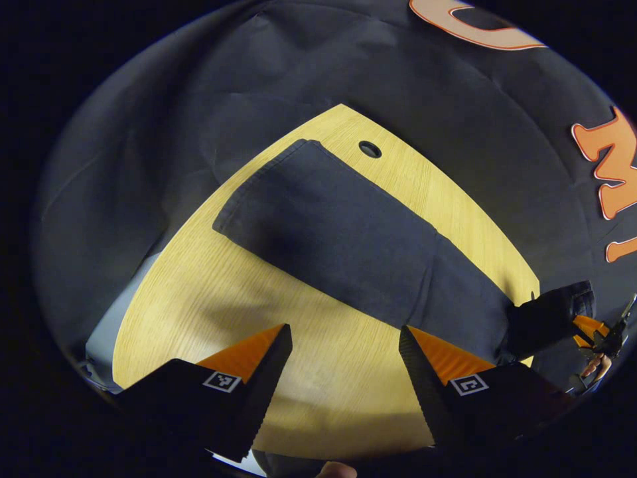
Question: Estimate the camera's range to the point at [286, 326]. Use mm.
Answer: about 146 mm

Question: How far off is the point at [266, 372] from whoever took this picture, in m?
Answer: about 0.090 m

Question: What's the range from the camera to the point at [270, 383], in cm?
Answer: about 9.1 cm

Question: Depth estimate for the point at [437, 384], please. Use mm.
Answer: about 62 mm

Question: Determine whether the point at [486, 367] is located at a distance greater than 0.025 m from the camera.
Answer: yes

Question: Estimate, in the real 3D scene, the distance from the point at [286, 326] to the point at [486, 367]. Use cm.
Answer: about 13.6 cm

